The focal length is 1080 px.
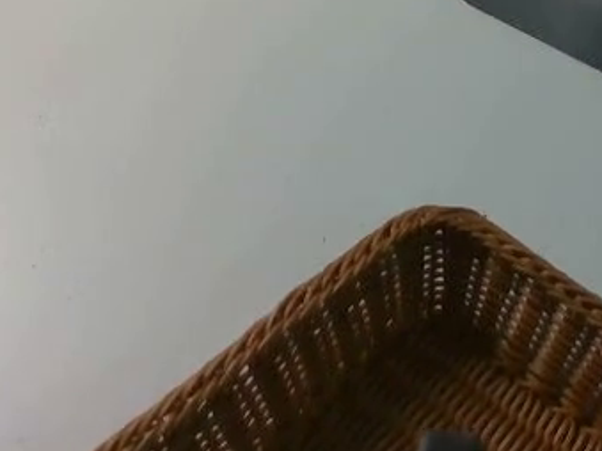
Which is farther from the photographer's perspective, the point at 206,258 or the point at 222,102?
the point at 222,102

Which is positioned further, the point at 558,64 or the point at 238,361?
the point at 558,64

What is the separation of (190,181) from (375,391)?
0.620 feet

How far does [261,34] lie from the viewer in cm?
76.4

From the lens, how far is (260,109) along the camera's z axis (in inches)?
28.10

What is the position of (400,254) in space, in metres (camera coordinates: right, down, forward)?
(0.051, 0.015, 0.559)

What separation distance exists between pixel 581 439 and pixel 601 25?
0.377m

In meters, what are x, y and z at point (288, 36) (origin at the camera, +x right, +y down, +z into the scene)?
(-0.009, -0.133, 0.765)

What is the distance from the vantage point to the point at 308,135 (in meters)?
0.699

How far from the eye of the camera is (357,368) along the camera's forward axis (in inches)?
22.28

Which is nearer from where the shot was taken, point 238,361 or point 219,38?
point 238,361

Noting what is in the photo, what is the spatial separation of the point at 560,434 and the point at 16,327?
0.292m

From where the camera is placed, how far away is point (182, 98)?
719 millimetres

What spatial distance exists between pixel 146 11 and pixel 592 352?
413 millimetres

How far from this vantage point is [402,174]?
67.8 centimetres

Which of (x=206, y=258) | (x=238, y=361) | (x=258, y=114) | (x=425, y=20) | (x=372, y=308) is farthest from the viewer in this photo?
(x=425, y=20)

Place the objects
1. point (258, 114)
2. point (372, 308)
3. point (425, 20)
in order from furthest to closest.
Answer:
point (425, 20)
point (258, 114)
point (372, 308)

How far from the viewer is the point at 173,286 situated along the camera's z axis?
61.7cm

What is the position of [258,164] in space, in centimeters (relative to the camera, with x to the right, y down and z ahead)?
(-2.7, -3.8, 68.1)

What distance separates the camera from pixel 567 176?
681 millimetres

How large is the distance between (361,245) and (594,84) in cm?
27.9

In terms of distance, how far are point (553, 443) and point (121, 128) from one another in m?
0.335

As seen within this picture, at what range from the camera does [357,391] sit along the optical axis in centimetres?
56.1
